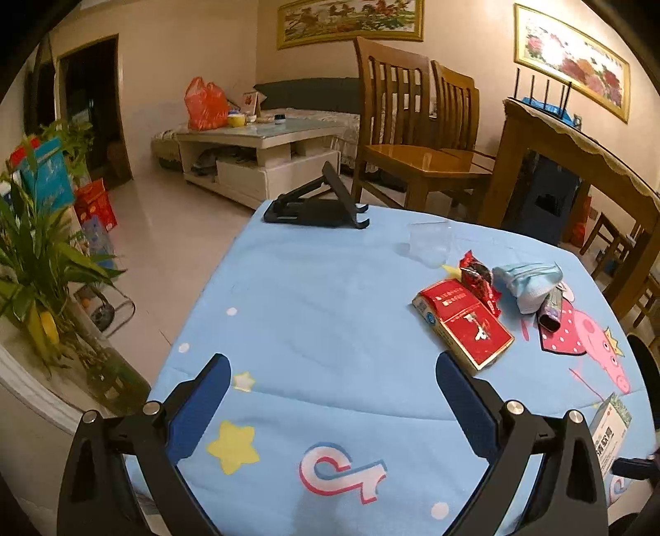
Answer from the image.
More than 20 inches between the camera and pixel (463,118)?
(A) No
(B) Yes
B
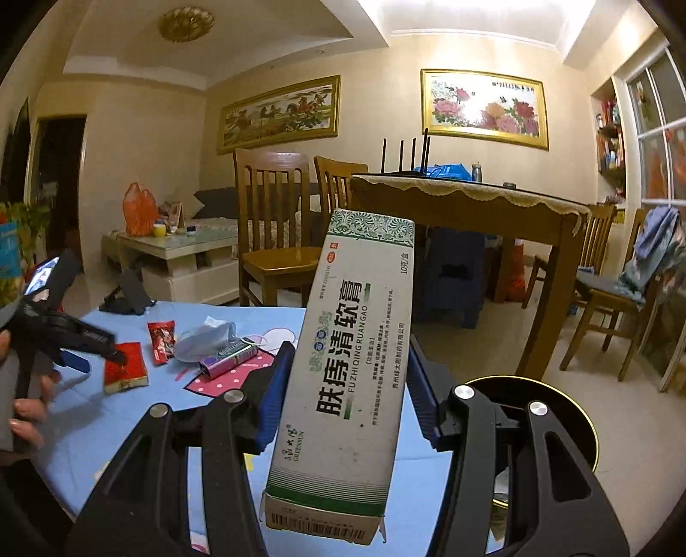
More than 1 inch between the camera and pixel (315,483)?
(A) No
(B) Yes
B
